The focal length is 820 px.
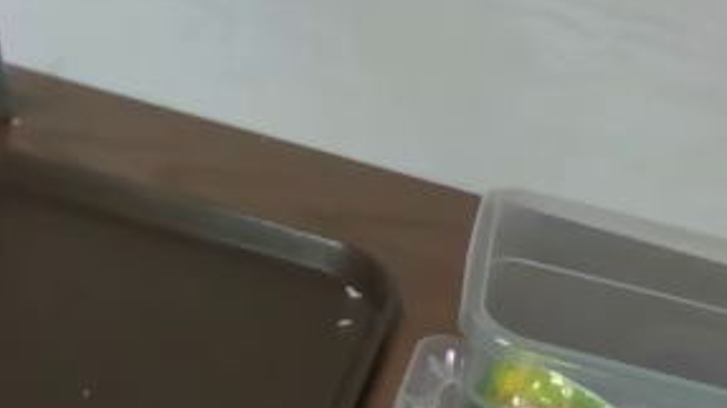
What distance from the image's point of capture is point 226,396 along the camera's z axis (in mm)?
363

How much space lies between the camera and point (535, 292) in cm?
37.5

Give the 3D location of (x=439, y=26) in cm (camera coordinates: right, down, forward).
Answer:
(5.4, -12.2, 58.2)

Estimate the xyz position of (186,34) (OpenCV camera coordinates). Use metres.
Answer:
(-0.128, -0.122, 0.630)

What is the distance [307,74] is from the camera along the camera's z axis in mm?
617

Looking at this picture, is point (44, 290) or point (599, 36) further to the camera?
point (599, 36)

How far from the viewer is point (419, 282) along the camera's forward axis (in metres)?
0.483

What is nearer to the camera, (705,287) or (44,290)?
(705,287)

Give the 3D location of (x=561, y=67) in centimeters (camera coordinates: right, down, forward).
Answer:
(13.7, -9.4, 56.9)

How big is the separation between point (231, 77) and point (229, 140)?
0.049m

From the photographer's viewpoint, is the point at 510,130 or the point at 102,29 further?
the point at 102,29

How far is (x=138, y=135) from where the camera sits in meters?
0.597

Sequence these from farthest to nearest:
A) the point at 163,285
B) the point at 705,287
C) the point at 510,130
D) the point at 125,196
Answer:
1. the point at 510,130
2. the point at 125,196
3. the point at 163,285
4. the point at 705,287

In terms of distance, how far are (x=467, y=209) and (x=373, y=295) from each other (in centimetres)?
15.7

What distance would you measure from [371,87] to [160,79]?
0.163m

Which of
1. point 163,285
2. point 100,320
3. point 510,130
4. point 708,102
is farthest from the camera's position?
point 510,130

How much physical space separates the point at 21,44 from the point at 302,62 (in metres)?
0.224

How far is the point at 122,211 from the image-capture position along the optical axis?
19.37 inches

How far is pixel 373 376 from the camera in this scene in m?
0.398

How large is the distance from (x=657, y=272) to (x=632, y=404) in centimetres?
8.6

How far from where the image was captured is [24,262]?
0.428 m

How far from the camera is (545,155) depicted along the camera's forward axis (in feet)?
1.944

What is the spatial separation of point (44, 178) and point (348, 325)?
0.682 feet
